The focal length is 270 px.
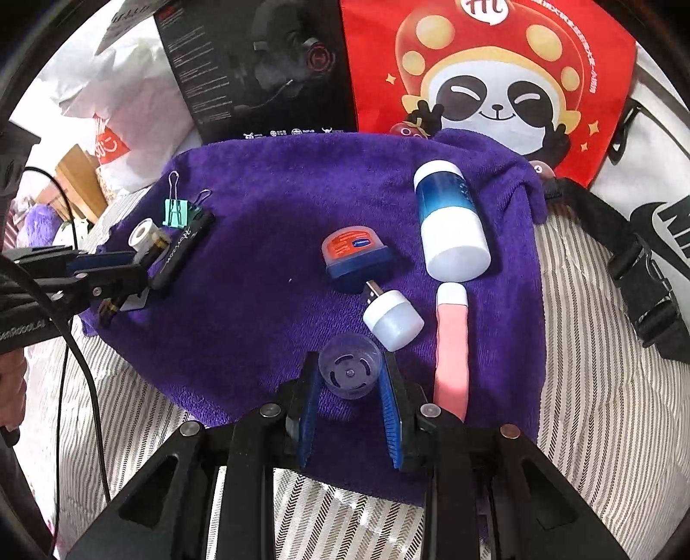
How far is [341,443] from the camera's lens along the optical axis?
0.109 m

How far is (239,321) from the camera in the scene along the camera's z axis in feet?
0.494

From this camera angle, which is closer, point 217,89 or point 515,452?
point 515,452

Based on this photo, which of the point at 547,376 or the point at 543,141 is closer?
the point at 547,376

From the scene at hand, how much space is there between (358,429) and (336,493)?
36 mm

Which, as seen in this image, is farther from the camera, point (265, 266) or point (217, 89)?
point (217, 89)

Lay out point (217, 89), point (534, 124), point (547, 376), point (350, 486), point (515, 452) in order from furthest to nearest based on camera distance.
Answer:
point (217, 89) > point (534, 124) > point (547, 376) > point (350, 486) > point (515, 452)

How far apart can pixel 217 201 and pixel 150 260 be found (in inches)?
4.13

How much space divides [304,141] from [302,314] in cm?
14.7

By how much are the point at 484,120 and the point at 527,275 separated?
130mm

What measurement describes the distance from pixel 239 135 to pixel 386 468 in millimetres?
337

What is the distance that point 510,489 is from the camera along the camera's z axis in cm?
4.1

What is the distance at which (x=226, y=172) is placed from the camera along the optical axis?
22.6cm

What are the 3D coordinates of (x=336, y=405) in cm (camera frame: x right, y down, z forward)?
(-0.7, 5.5, 12.1)

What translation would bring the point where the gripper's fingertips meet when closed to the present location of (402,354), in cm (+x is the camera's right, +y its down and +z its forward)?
(2.5, -0.5, 0.0)

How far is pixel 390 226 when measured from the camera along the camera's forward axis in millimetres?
170

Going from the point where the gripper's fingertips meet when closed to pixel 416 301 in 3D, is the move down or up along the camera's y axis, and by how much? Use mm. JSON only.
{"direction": "up", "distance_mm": 31}

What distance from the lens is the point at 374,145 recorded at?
0.581 ft

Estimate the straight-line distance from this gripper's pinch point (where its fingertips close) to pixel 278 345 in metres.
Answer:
0.042

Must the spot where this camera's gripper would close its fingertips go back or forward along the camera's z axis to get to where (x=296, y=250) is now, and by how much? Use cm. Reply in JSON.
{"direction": "forward", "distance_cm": 4.2}

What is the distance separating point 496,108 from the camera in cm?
14.0

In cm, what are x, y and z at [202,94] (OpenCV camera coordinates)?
(-16.7, -22.4, 20.3)

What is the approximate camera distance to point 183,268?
180mm

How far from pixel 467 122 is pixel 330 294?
166 mm

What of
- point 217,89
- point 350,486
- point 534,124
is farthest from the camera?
point 217,89

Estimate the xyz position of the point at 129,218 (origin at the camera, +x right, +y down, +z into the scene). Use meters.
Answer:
(-0.217, -0.073, 0.186)

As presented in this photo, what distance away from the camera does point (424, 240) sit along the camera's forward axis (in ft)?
0.434
